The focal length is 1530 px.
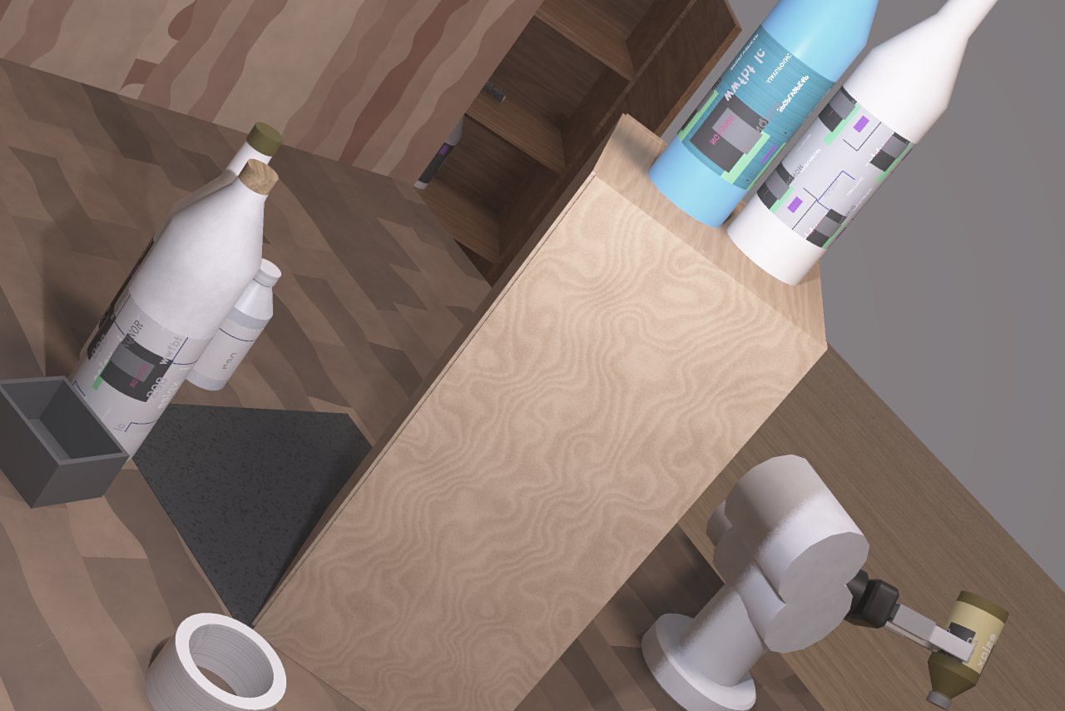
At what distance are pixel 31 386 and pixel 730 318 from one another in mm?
615

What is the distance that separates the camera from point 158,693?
118.3cm

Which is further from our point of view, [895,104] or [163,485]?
[163,485]

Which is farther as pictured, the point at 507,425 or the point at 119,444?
the point at 119,444

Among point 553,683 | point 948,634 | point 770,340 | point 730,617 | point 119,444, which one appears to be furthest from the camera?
point 948,634

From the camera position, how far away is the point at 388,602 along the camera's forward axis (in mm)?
1302

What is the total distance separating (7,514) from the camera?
1259 millimetres

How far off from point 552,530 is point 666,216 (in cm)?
27.6

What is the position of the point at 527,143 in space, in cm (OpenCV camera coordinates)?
(-0.9, -42.1, 303.2)

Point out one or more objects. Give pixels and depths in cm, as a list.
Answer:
- bin (62, 435): 136.7 cm
- bottle (175, 305): 131.6 cm

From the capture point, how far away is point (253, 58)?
7.029ft

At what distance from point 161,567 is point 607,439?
0.413 m

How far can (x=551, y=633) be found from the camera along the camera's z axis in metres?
1.288

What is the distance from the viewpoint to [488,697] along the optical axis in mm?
1318

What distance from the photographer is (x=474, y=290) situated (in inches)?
90.24

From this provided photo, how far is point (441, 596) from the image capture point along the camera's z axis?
1.292m

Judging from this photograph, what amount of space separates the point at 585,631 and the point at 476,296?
0.721 meters

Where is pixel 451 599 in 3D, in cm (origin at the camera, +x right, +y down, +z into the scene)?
(-6.9, 20.6, 129.2)
